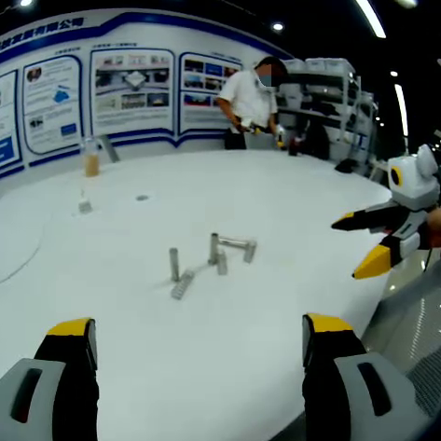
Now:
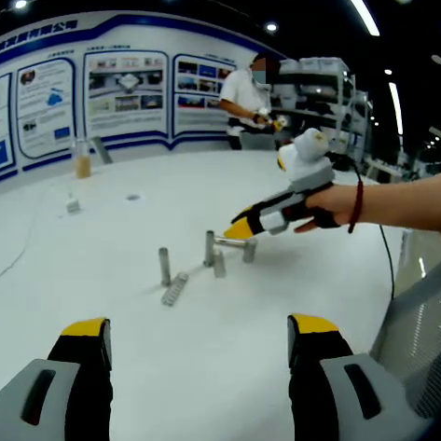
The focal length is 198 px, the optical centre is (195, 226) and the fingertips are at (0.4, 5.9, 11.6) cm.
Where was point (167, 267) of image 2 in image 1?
[176, 265]
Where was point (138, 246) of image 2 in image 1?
[148, 245]
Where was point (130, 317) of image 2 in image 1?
[140, 312]
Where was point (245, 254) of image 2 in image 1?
[246, 254]
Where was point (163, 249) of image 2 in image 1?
[173, 249]
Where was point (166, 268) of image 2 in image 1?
[175, 266]
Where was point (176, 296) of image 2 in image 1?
[183, 291]
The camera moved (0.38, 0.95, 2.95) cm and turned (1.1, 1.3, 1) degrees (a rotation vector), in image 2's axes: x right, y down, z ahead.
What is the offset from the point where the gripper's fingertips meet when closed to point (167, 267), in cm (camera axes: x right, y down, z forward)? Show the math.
In image 1: (176, 265)
Lens distortion: small
Corrected for the turn = (176, 265) rotated by (-1.1, -1.3, -1) degrees = (172, 269)
Shift in x = 172 - 167 = 5 px, too small to triangulate
Depth by eye ≈ 24.5 cm
Right of the camera = (x - centre x) · depth / focal length = (167 - 195) · 24.5 / 198 = -3.5 cm
Down from the camera = (y - centre y) · depth / focal length = (267 - 226) · 24.5 / 198 = 5.1 cm
Offset = (right, down, depth) - fingertips = (-3.5, 5.1, 24.5) - (0.4, 5.9, 11.6) = (-3.9, -0.8, 12.9) cm
Would the fingertips close on that exact spot? no
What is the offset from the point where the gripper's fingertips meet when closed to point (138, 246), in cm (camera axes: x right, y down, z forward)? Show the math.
In image 1: (148, 245)
Lens distortion: small
Corrected for the turn = (148, 245) rotated by (-1.1, -1.3, -1) degrees = (144, 250)
Shift in x = 144 - 138 = 6 px, too small to triangulate
Depth by eye ≈ 33.8 cm
Right of the camera ≈ -10.0 cm
Down from the camera ≈ 3.5 cm
Offset = (right, down, depth) - fingertips = (-10.0, 3.5, 33.8) - (0.4, 5.9, 11.6) = (-10.4, -2.4, 22.2) cm
Would the fingertips close on that exact spot? no
